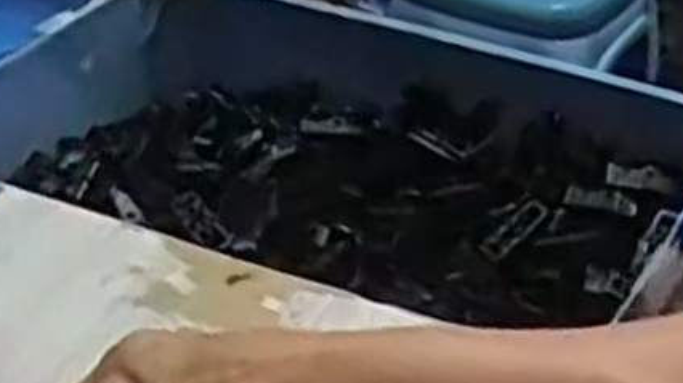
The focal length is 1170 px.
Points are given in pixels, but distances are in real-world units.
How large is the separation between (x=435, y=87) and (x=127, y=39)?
252mm

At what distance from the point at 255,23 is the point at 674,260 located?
0.41 metres

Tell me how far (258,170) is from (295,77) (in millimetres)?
101

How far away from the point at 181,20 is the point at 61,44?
0.10 metres

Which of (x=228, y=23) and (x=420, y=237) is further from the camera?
(x=228, y=23)

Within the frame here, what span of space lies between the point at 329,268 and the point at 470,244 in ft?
0.33

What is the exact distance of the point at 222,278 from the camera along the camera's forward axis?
56.8cm

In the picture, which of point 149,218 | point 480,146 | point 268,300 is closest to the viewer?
point 268,300

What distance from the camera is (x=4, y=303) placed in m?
0.57

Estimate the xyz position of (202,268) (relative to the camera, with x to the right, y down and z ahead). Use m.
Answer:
(-0.068, 0.038, 0.576)

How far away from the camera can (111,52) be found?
918mm

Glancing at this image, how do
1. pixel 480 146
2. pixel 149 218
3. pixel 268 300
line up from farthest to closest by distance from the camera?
pixel 480 146 → pixel 149 218 → pixel 268 300

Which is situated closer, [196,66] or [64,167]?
[64,167]

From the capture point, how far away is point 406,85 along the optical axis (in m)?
0.88

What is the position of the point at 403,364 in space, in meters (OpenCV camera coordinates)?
(0.020, 0.056, 0.383)

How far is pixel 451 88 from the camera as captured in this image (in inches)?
33.83

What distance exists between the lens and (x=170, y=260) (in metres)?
0.58

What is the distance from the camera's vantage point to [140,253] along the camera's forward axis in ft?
1.91

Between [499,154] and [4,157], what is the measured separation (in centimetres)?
36.8

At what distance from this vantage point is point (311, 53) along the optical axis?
909mm

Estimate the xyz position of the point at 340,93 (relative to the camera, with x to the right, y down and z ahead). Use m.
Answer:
(-0.001, -0.075, 0.902)

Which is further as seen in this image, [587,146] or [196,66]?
[196,66]

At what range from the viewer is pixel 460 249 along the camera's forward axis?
817 mm
